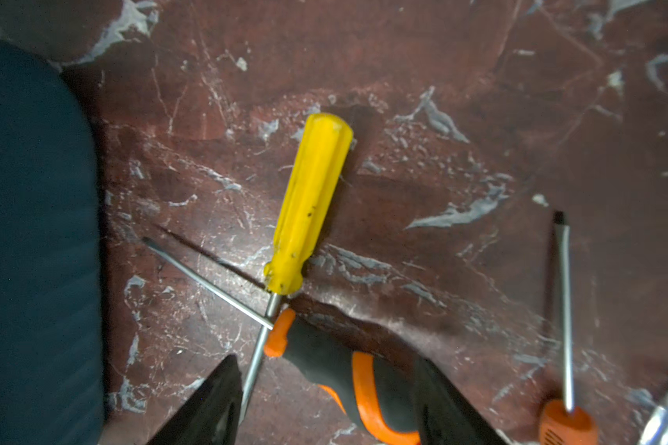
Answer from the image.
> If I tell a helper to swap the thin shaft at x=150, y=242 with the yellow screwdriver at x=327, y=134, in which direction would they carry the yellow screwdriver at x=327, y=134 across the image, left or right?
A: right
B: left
B
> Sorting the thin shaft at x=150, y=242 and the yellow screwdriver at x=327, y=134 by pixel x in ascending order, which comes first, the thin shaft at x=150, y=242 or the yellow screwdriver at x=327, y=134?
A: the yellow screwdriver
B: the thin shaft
B
